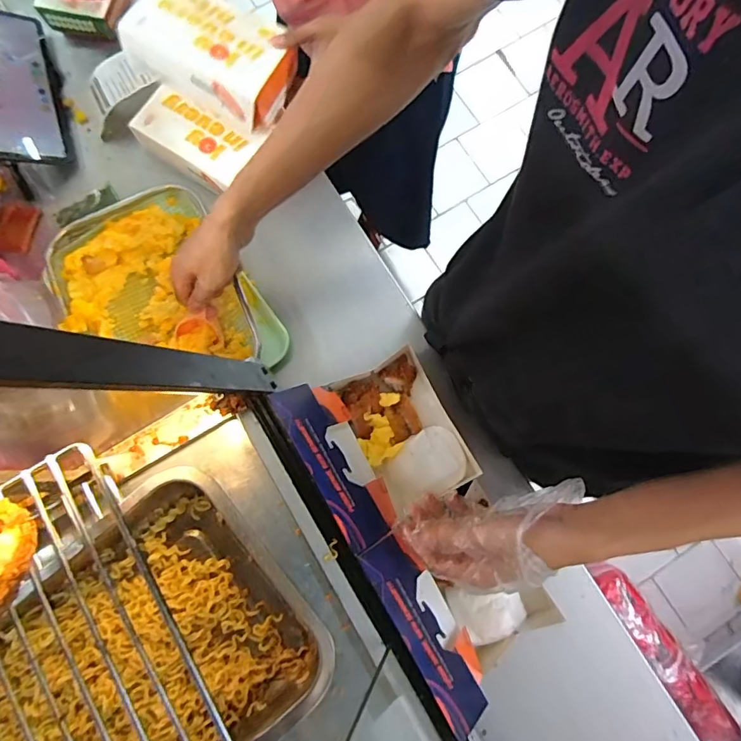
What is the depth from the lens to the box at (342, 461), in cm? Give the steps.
Edges: (283, 390), (371, 544)
Actual span parallel to the image plane: about 19.8 cm
Apparent span = sqrt((371 - 283)^2 + (544 - 390)^2) = 177 px
Focal length: about 500 px
Distance from the camera = focal length * actual span / apparent span = 500 * 19.8 / 177 = 55.9 cm
